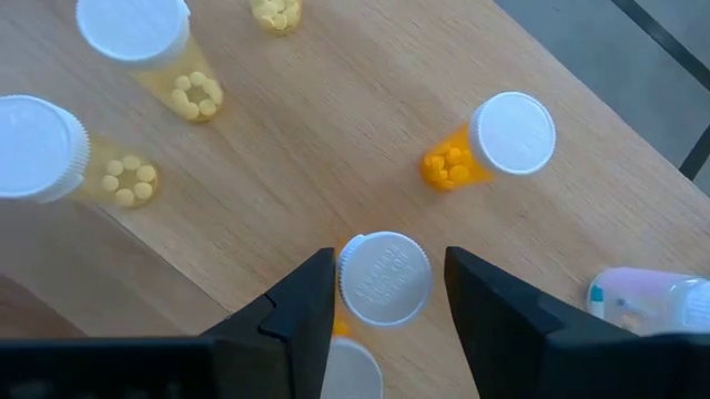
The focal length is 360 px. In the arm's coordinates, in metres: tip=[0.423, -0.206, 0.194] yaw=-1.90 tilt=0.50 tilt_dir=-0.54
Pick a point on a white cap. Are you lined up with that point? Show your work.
White cap: pixel (383, 262)
Spot straight below the gripper: (397, 260)
Error right in the image ~ -0.006 m
Error up in the image ~ 0.000 m
Image right, in the arm's axes = (cos(yaw), sin(yaw)) = (cos(-1.90), sin(-1.90)) = (-0.323, -0.946)
Image up, in the arm's axes = (-sin(yaw), cos(yaw)) = (0.946, -0.323)
Move = error right * image right + error up * image up = -0.006 * (-0.323, -0.946) + 0.000 * (0.946, -0.323) = (0.002, 0.006) m
Goal = tip + move = (0.423, -0.206) + (0.002, 0.006) = (0.425, -0.200) m
Distance to move = sqrt(0.002**2 + 0.006**2) = 0.006 m
Lined up (within 0.02 m)? 0.006 < 0.02, so yes
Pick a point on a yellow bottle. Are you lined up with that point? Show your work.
Yellow bottle: pixel (501, 144)
Spot straight below the gripper: (397, 260)
Error right in the image ~ 0.030 m
Error up in the image ~ 0.035 m
Image right, in the arm's axes = (cos(yaw), sin(yaw)) = (cos(-1.90), sin(-1.90)) = (-0.323, -0.946)
Image up, in the arm's axes = (-sin(yaw), cos(yaw)) = (0.946, -0.323)
Move = error right * image right + error up * image up = 0.030 * (-0.323, -0.946) + 0.035 * (0.946, -0.323) = (0.023, -0.040) m
Goal = tip + move = (0.423, -0.206) + (0.023, -0.040) = (0.446, -0.246) m
Distance to move = sqrt(0.023**2 + (-0.040)**2) = 0.046 m
Lined up (within 0.02 m)? 0.046 >= 0.02, so no
